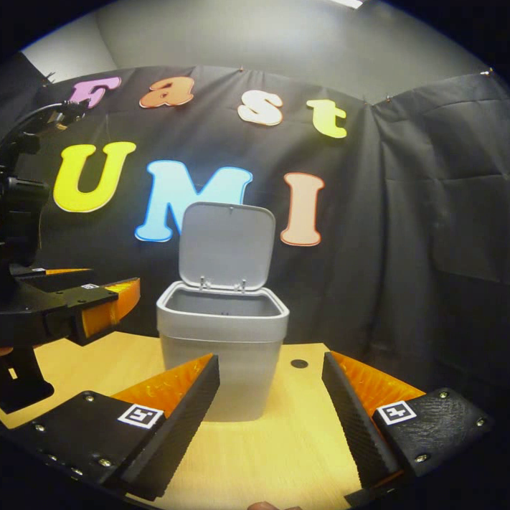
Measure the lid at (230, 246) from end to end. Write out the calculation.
Real span ≈ 19.5 cm
Edges: (179, 242), (272, 250)
Span in pixels = sqrt((272 - 179)^2 + (250 - 242)^2) = 93 px
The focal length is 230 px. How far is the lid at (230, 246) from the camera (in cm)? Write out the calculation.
Depth = focal length * real span / span in pixels = 230 * 19.5 / 93 = 48.2 cm
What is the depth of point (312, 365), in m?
0.667
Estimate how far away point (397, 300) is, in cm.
83.0
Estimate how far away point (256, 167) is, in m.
0.736
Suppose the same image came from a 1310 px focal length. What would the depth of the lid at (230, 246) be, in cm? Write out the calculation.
Depth = focal length * real span / span in pixels = 1310 * 19.5 / 93 = 274.7 cm
